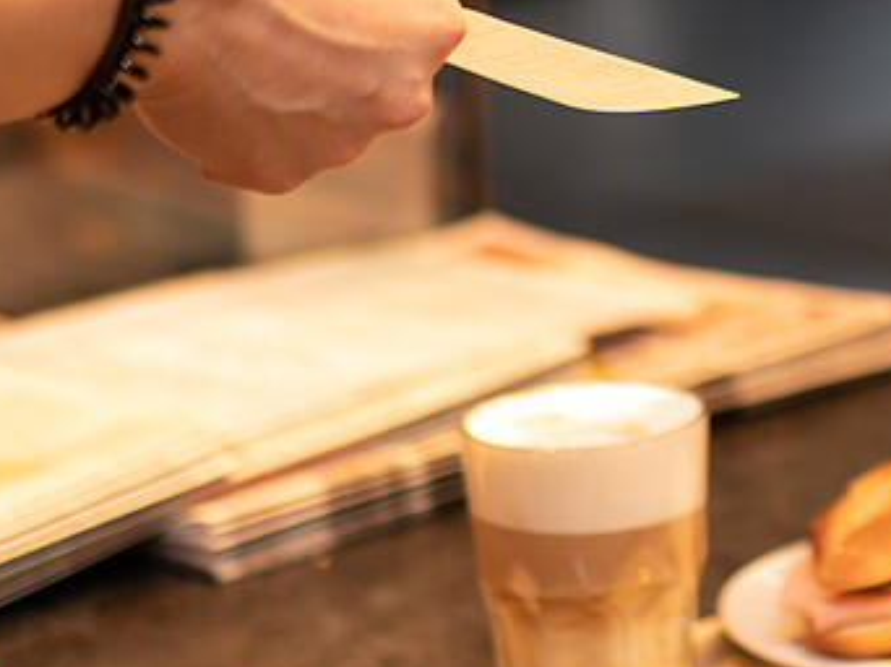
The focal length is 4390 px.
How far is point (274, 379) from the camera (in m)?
1.717
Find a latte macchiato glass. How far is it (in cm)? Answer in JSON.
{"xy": [590, 564], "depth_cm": 138.4}
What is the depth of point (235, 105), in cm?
133.1
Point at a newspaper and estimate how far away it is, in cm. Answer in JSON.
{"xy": [676, 350], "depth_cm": 175.0}
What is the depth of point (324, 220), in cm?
196.3
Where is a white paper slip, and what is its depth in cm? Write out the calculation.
Location: (571, 71)
Opposite edges: (459, 42), (733, 100)
Span in pixels = √((733 − 459)² + (100 − 42)²) = 280 px
Actual span ≈ 8.4 cm
Distance from the camera = focal length × actual span ÷ span in pixels = 4390 × 8.4 ÷ 280 = 131.7 cm
